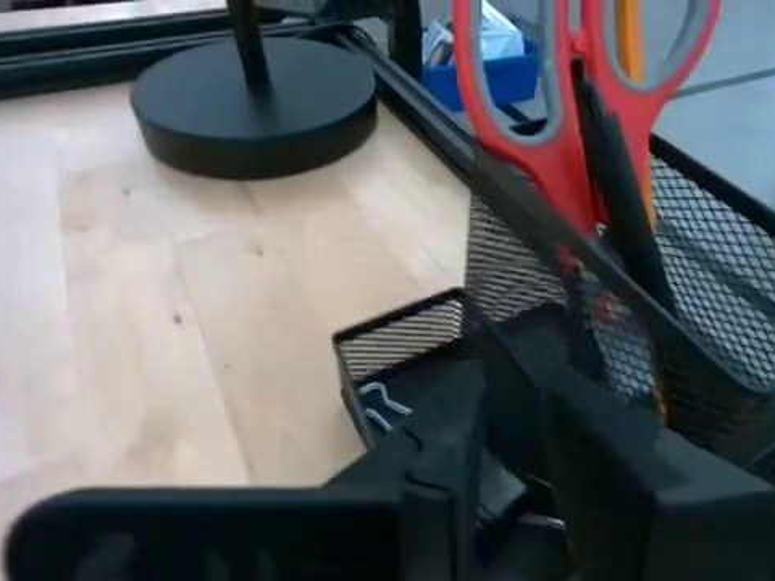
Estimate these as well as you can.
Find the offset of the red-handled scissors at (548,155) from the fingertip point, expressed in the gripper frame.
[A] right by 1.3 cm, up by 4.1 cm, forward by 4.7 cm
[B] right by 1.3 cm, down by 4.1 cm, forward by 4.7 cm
A
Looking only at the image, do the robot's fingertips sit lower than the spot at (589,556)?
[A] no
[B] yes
A
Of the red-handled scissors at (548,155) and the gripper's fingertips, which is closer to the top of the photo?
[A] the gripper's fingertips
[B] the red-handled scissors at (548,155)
B
